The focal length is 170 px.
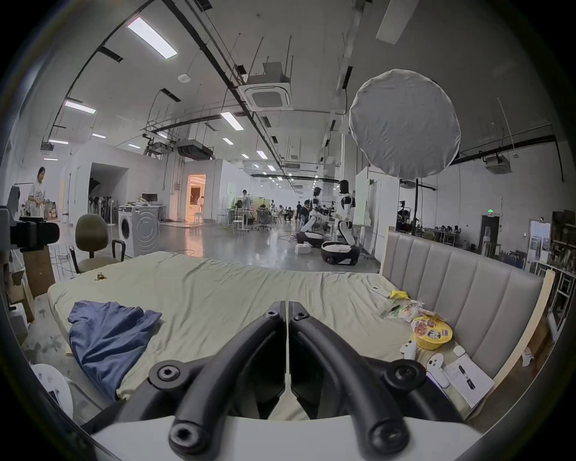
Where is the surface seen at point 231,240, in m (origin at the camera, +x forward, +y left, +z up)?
(4.499, 1.550, -0.271)

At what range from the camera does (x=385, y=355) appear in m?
0.41

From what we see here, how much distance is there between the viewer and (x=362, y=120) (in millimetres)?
1011

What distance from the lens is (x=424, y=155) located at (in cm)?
86.2

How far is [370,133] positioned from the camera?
3.425ft

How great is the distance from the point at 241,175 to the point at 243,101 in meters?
4.17

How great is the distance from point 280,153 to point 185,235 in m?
5.74

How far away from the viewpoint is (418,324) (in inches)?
18.67

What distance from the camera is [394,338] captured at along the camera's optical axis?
0.48 m

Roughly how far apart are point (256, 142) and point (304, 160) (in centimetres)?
243.4

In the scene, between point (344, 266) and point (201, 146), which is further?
point (201, 146)

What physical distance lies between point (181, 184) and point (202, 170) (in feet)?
3.98

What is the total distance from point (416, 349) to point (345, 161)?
20.625 ft

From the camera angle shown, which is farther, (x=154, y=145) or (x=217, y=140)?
(x=217, y=140)

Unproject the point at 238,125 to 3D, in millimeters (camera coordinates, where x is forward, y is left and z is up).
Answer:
(4361, 1485, 3171)

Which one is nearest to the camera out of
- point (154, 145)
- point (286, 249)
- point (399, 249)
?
point (399, 249)

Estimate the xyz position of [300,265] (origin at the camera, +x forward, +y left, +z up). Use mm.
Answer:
(2909, -206, -604)

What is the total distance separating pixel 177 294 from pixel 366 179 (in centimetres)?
428.4

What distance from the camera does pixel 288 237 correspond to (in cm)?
551.3

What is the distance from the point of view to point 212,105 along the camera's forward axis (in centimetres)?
511.7

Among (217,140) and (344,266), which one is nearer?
(344,266)

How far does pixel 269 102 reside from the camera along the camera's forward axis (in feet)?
9.88

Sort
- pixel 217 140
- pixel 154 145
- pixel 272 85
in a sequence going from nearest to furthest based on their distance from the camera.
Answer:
pixel 272 85, pixel 154 145, pixel 217 140
